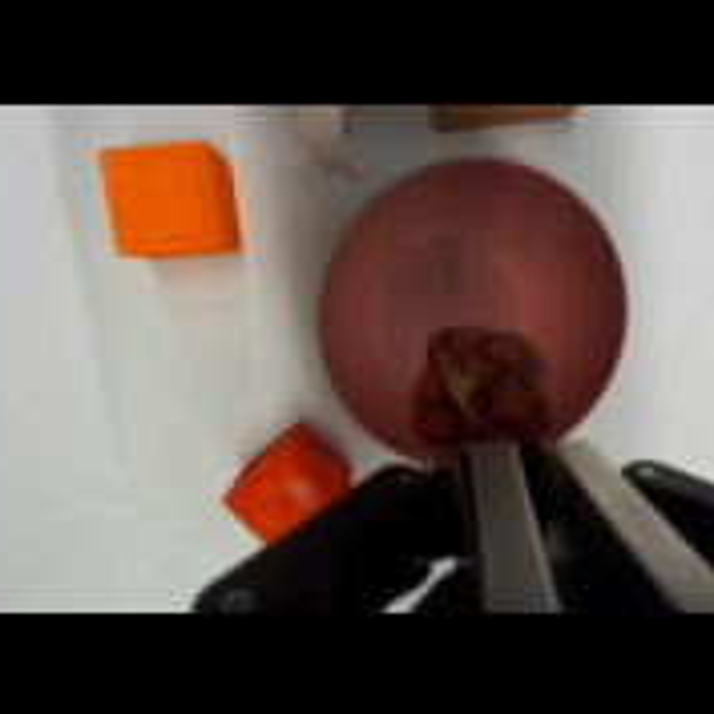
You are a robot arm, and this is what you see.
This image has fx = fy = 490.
larger camera distance the red ball near x=478, y=389 or pixel x=175, y=244: Pixel x=175, y=244.
pixel x=179, y=469 distance from lens: 13.5 inches.
pixel x=66, y=252 depth: 12.8 inches.
pixel x=179, y=469 distance from the red ball near x=478, y=389: 10.8 inches.
closer to camera (pixel x=651, y=522 vs pixel x=312, y=425): Pixel x=651, y=522.
sensor-to-pixel x=187, y=365 distance: 13.1 inches.
dist pixel x=171, y=320 to pixel x=187, y=365: 1.2 inches.
